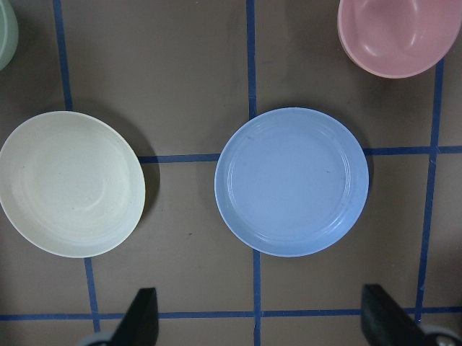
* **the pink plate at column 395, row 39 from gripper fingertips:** 15 inches
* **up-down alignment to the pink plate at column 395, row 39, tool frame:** up 8 inches
